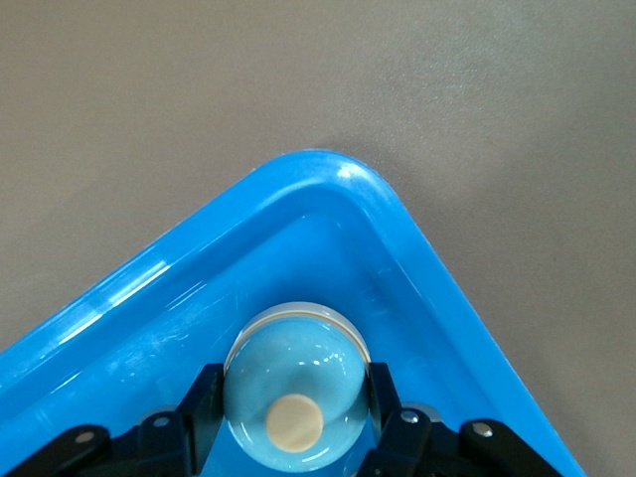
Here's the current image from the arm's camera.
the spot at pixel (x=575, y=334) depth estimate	18 centimetres.
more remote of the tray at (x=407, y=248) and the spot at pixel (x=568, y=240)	The spot at pixel (x=568, y=240).
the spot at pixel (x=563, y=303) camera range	17 centimetres.
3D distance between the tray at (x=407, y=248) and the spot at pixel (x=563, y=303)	9 centimetres.
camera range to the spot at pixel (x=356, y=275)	17 centimetres.
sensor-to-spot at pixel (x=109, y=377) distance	18 centimetres.
